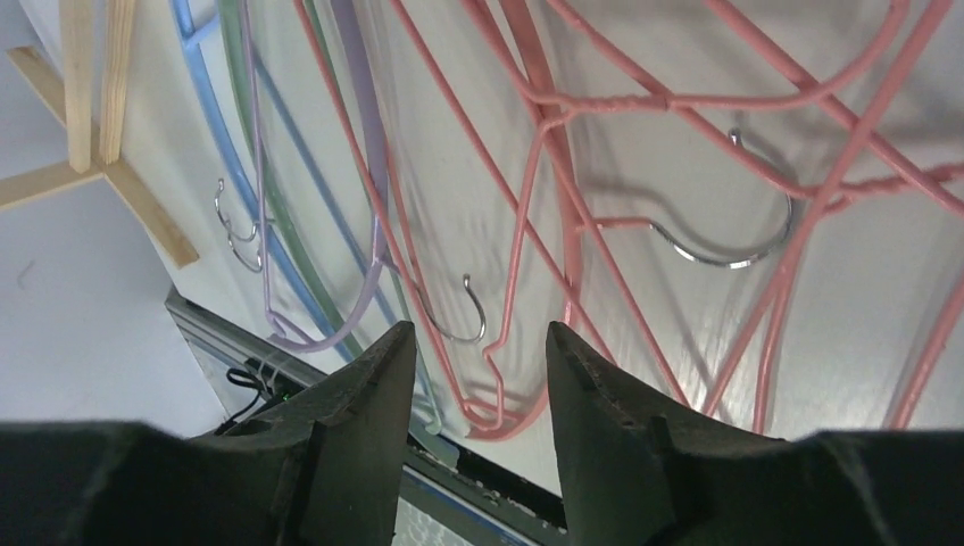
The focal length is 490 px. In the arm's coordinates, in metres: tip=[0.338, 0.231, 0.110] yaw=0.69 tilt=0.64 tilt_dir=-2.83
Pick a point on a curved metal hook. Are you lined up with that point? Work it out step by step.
Curved metal hook: at (466, 279)
Spot straight below the gripper: (610, 197)
Gap right in the picture ≈ -0.077 m
Gap up in the picture ≈ -0.081 m
Picture right, in the arm's axes = (cos(yaw), sin(yaw)) = (cos(0.69), sin(0.69)) = (0.771, 0.637)
Picture up, in the arm's axes = (-sin(yaw), cos(yaw)) = (-0.637, 0.771)
Move = gap right × picture right + gap up × picture up = -0.077 × (0.771, 0.637) + (-0.081) × (-0.637, 0.771) = (-0.008, -0.112) m
Target = tip + move = (0.338, 0.231) + (-0.008, -0.112) = (0.330, 0.119) m
Distance to move = √((-0.008)² + (-0.112)²) = 0.112 m
Lined up (within 0.02 m)? 0.112 ≥ 0.02, so no
